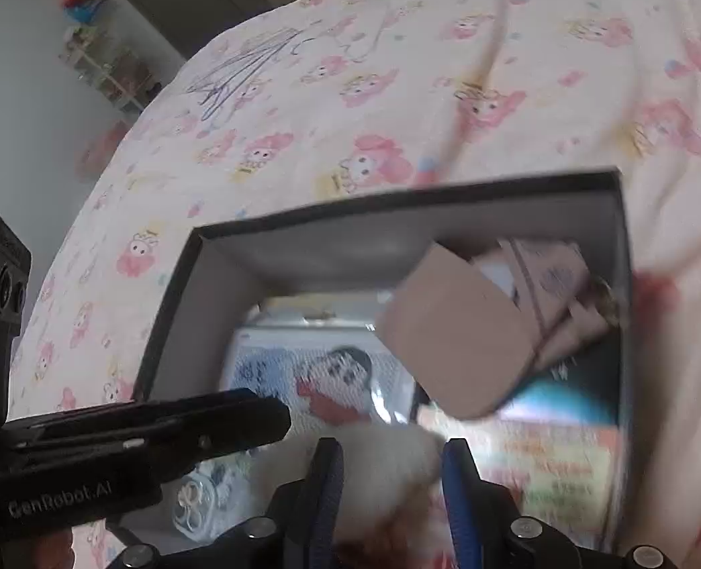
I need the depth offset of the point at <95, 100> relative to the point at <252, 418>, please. 1773 mm.
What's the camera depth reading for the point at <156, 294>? 495 mm.
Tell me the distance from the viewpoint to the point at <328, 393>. 255 mm.
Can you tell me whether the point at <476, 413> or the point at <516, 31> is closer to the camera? The point at <476, 413>.
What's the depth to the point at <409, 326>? 242 mm.
